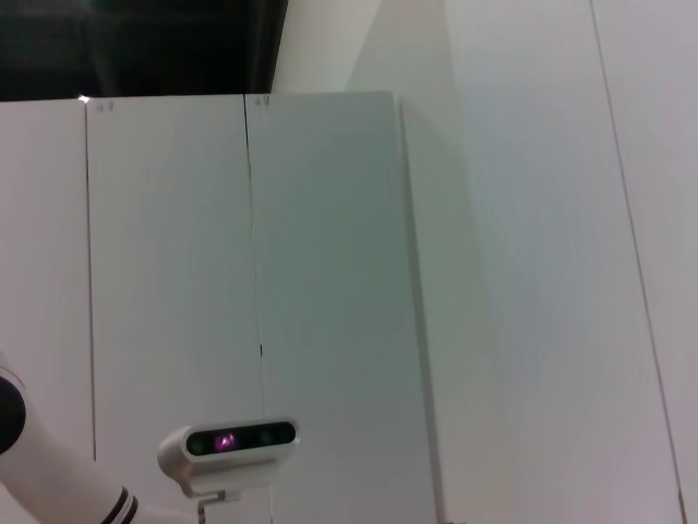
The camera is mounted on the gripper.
**Question:** The point at 453,348 — depth, in m?
**Answer:** 1.40 m

**Question:** The point at 669,228 — depth, in m?
**Answer:** 0.69 m

**Question:** The point at 69,162 — depth, in m?
**Answer:** 1.58 m

**Question:** The point at 311,318 — depth, in m?
**Answer:** 1.58 m

**Question:** The point at 455,478 — depth, in m?
**Answer:** 1.43 m

**Question:** The point at 141,406 — depth, in m?
**Answer:** 1.51 m

**Question:** what is distance of the point at 645,345 to the camera
[m]
**Answer:** 0.74 m

